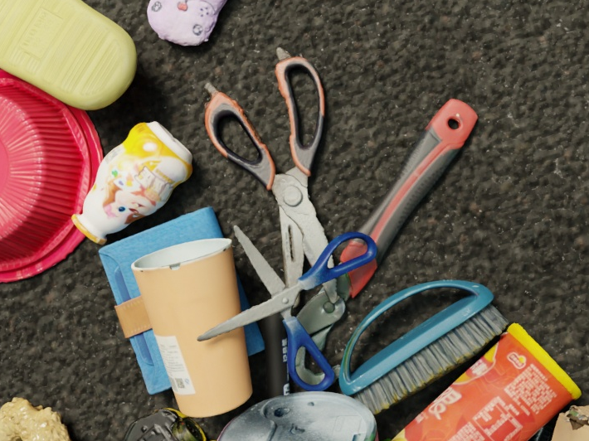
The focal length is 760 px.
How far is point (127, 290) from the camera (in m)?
0.622
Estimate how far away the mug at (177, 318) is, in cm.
58.7
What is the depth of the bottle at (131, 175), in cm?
64.1
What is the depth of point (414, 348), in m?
0.582
